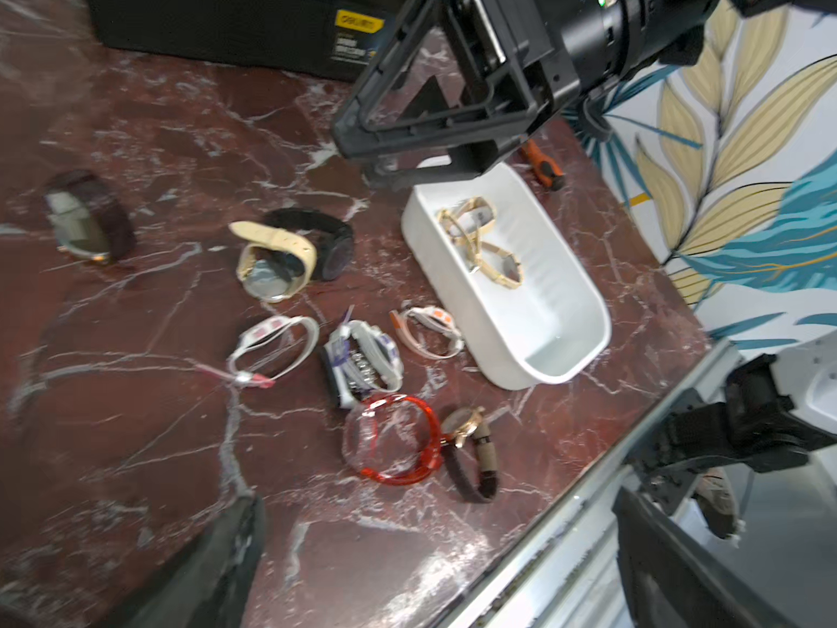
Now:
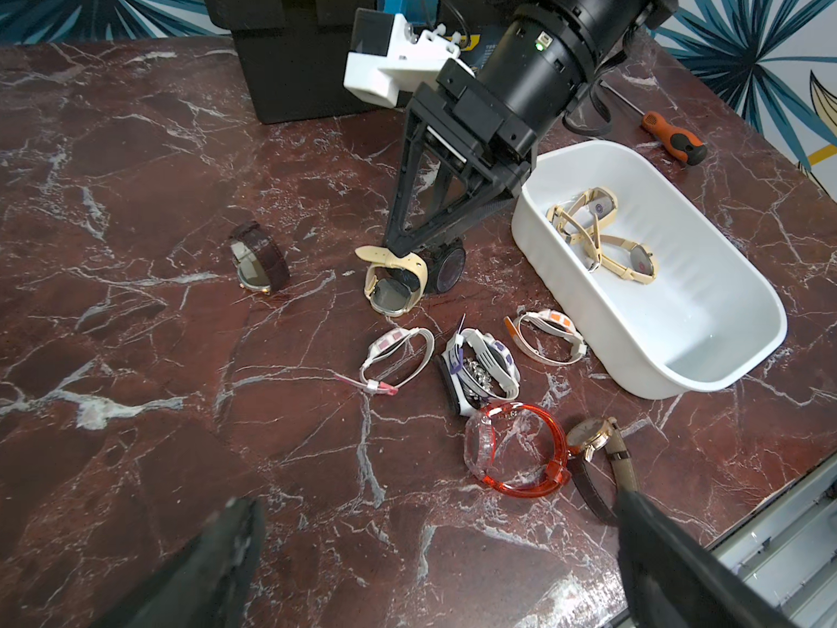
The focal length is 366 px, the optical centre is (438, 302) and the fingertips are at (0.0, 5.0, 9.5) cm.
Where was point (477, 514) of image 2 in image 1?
[352, 506]
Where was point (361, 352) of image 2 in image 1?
[229, 340]
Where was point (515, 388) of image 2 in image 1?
[398, 380]
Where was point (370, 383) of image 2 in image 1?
[241, 375]
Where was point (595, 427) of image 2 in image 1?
[466, 416]
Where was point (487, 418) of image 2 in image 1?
[369, 410]
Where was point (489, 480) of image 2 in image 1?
[367, 471]
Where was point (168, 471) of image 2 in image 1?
out of view
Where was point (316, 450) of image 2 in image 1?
[166, 452]
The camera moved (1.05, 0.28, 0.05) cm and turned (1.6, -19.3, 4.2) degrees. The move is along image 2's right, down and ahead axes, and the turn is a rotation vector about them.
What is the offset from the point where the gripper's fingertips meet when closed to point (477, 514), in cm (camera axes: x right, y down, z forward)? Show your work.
Match in image 1: (352, 506)
Lens distortion: small, but non-square pixels can throw off triangulation
Depth by eye ≈ 26.2 cm
Right of the camera ≈ 2.8 cm
Down from the camera ≈ 14.2 cm
Offset = (right, down, depth) − fingertips = (2.8, 14.2, 26.2) − (0.0, 5.0, 9.5) = (2.8, 9.2, 16.7) cm
Is that point where the fingertips would close? no
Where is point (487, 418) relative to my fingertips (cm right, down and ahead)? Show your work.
Match in image 1: (369, 410)
Lens distortion: small
Without the rotation = (369, 410) rotated by (-1.6, 19.3, -4.2) degrees = (502, 421)
Shift in x = 502 − 487 = 15 px
Pixels from centre = 502 − 438 = 64 px
Depth = (focal length × move right − pixels from centre × move ahead) / shift = (366 × 1.05 − 64 × 0.05) / 15 = (384.3 − 3.2) / 15 = 381.1 / 15 = 25.4 cm
Right of the camera ≈ 3.4 cm
Down from the camera ≈ 7.5 cm
Offset = (right, down, depth) − fingertips = (3.4, 7.5, 25.4) − (0.0, 5.0, 9.5) = (3.4, 2.5, 15.9) cm
Is that point where the fingertips would close? no
